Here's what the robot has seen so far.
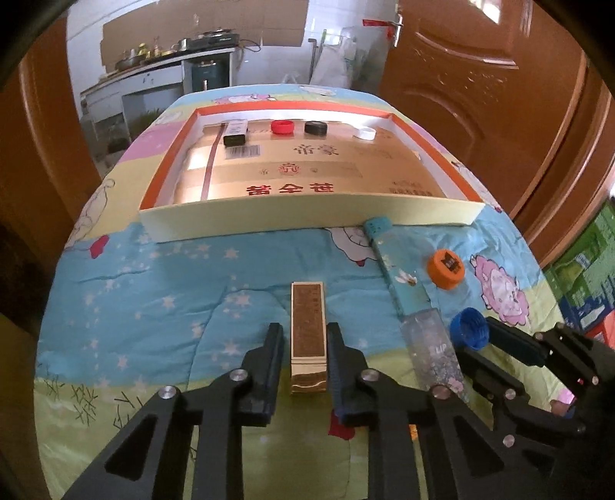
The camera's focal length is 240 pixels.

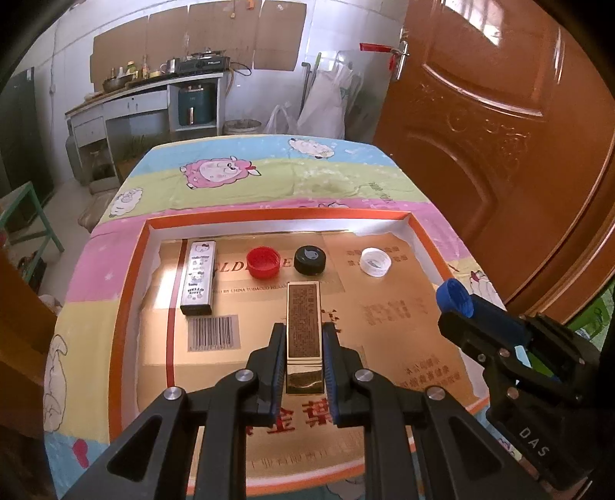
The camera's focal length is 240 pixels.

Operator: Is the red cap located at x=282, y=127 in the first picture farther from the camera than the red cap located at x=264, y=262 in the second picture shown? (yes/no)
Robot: Yes.
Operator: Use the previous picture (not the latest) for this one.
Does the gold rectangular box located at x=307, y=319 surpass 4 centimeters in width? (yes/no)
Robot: No.
